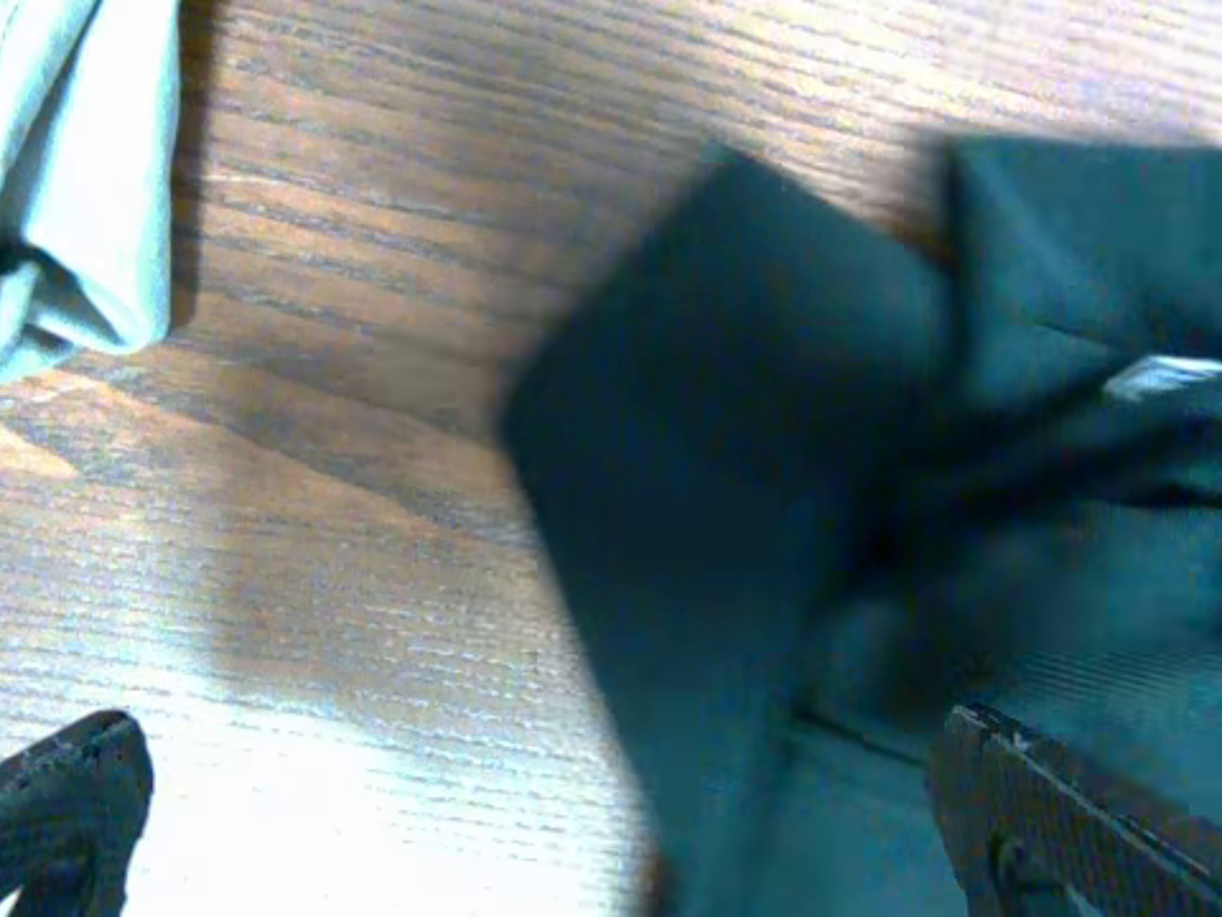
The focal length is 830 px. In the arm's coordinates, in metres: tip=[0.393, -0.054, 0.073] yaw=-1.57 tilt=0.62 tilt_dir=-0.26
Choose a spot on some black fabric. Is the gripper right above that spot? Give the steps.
Black fabric: at (841, 510)
Going straight down, the gripper lands at: (465, 670)
Gap right in the image: about 0.088 m
Gap up in the image: about 0.037 m
Image right, in the arm's axes = (cos(yaw), sin(yaw)) = (cos(-1.57), sin(-1.57)) = (0.001, -1.000)
Image up, in the arm's axes = (-sin(yaw), cos(yaw)) = (1.000, 0.001)
Move = gap right * image right + gap up * image up = 0.088 * (0.001, -1.000) + 0.037 * (1.000, 0.001) = (0.037, -0.088) m
Target = tip + move = (0.393, -0.054) + (0.037, -0.088) = (0.430, -0.142) m
Distance to move = sqrt(0.037^2 + (-0.088)^2) = 0.095 m
Lined up (within 0.02 m)? 0.095 >= 0.02, so no
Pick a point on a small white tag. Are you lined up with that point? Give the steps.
Small white tag: at (1174, 378)
Going straight down, the gripper lands at: (465, 670)
Gap right in the image: about 0.178 m
Gap up in the image: about 0.072 m
Image right, in the arm's axes = (cos(yaw), sin(yaw)) = (cos(-1.57), sin(-1.57)) = (0.001, -1.000)
Image up, in the arm's axes = (-sin(yaw), cos(yaw)) = (1.000, 0.001)
Move = gap right * image right + gap up * image up = 0.178 * (0.001, -1.000) + 0.072 * (1.000, 0.001) = (0.072, -0.178) m
Target = tip + move = (0.393, -0.054) + (0.072, -0.178) = (0.465, -0.232) m
Distance to move = sqrt(0.072^2 + (-0.178)^2) = 0.192 m
Lined up (within 0.02 m)? 0.192 >= 0.02, so no
